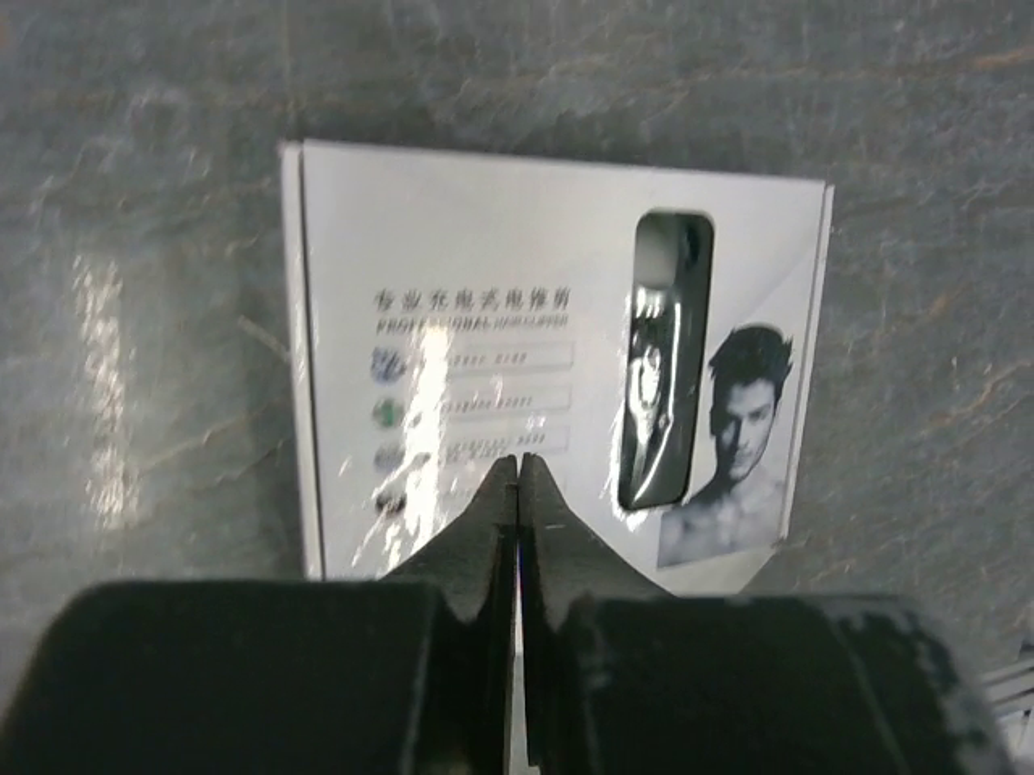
Would pulling the lid at (453, 242) toward the black clipper at (668, 364) mean dragging it to the right in the image?
yes
Pushing the lid at (453, 242) over toward the black clipper at (668, 364): left or right, camera view?
right
